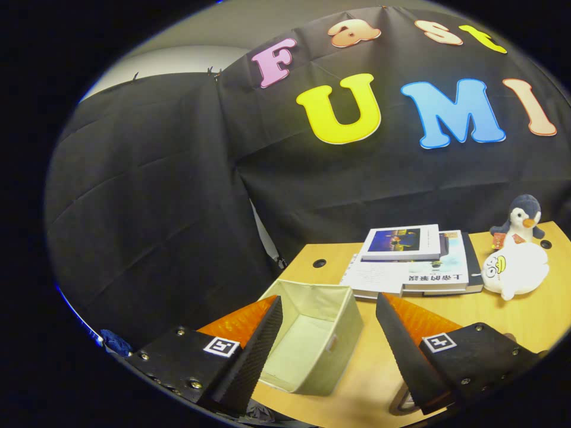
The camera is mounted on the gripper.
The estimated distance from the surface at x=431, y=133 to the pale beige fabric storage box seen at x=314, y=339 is 82.9 centimeters.
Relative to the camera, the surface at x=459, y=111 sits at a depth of 37.3 centimeters.
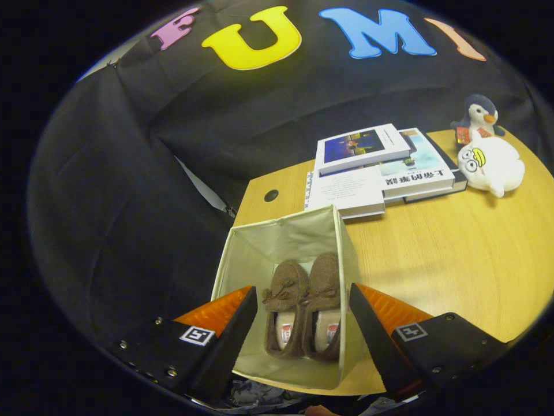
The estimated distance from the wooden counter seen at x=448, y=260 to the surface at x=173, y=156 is 112.4 centimeters.
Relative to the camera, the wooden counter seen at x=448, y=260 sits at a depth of 22.7 centimeters.
